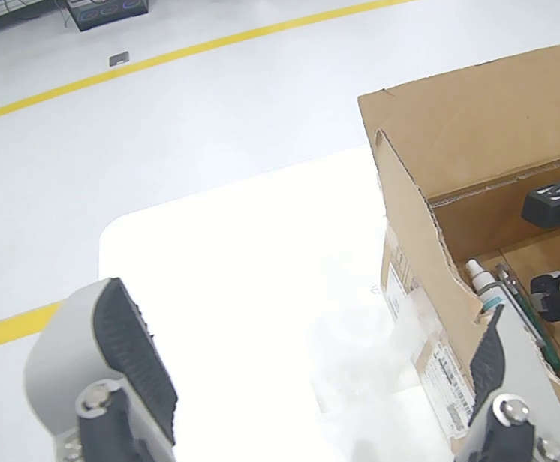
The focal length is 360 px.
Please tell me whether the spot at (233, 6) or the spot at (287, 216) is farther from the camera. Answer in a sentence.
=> The farther one is the spot at (233, 6).
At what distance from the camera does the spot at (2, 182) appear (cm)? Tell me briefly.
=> 177.7 cm.
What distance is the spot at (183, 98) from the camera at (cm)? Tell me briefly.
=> 193.9 cm, roughly.
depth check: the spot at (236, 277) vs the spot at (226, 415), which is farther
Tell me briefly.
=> the spot at (236, 277)
